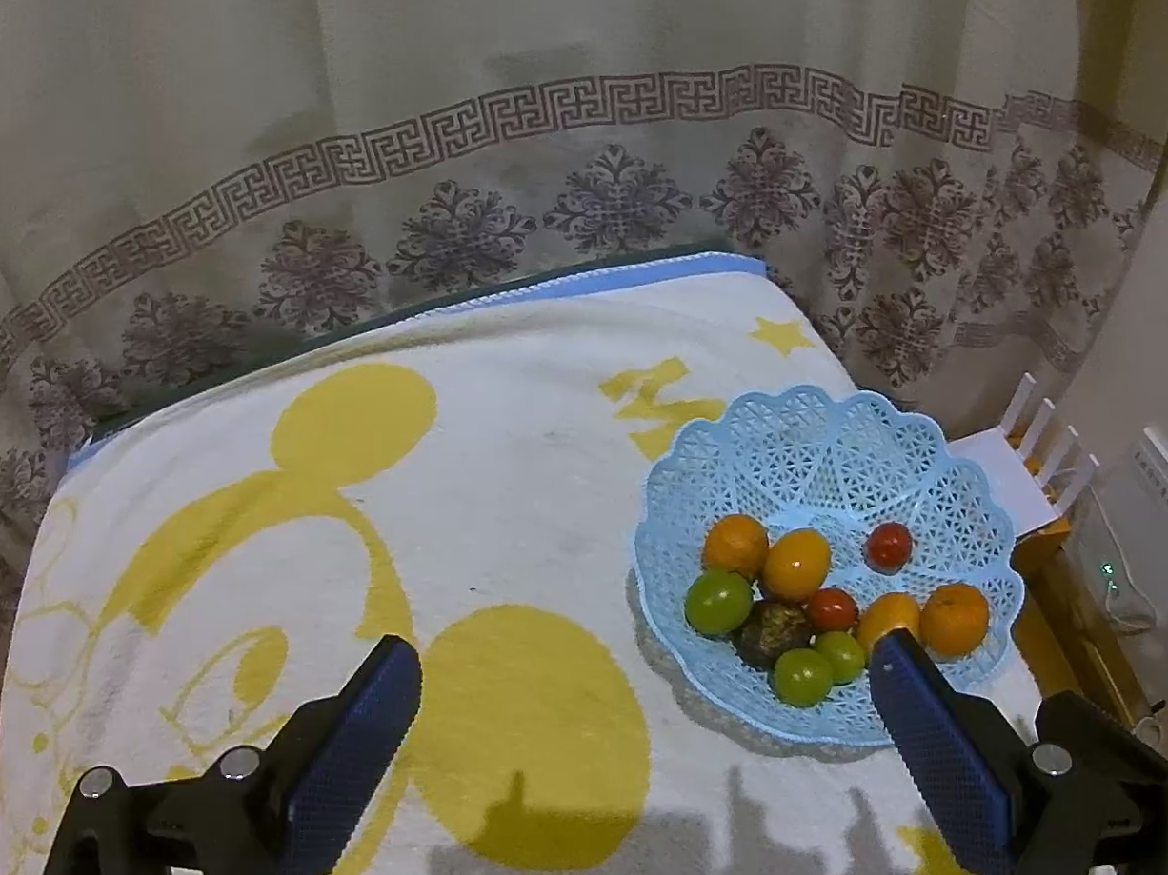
Prompt: Test: the round green tomato at [716, 604] width greater than 59 mm?
A: Yes B: No
Response: B

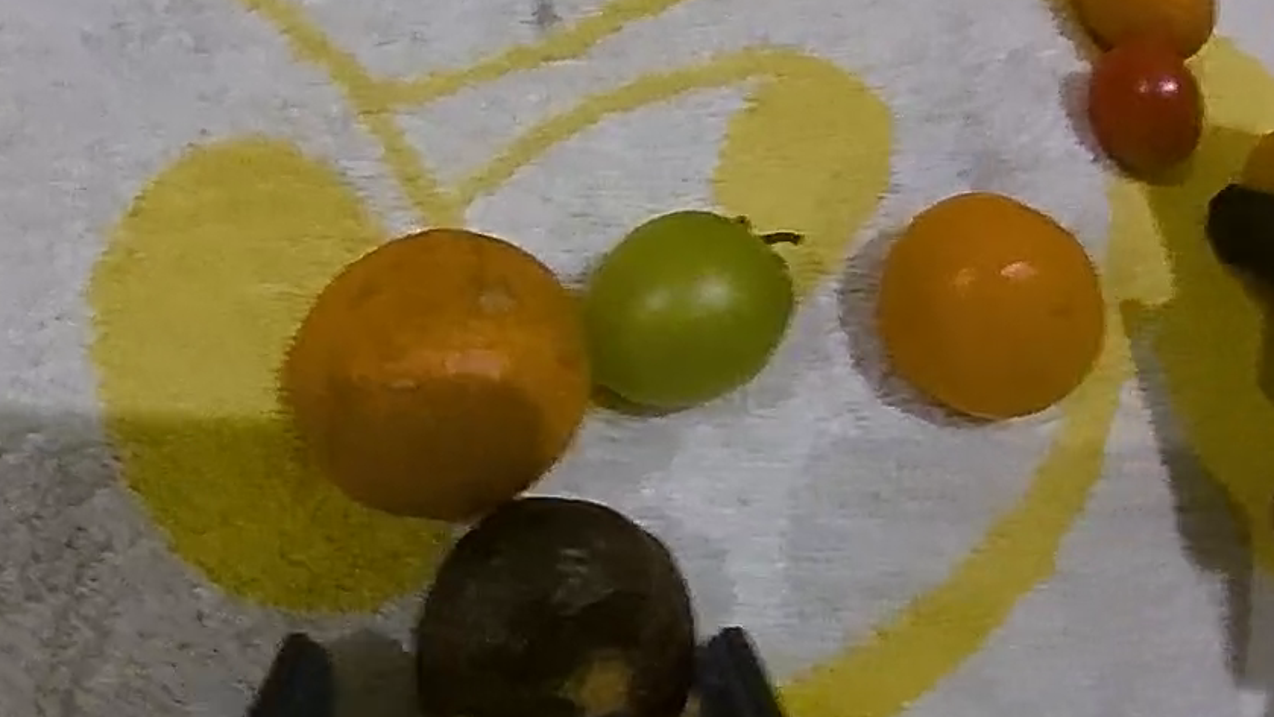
Prompt: Test: the smooth orange fruit at [435, 375] width greater than 80 mm?
A: No B: Yes
Response: A

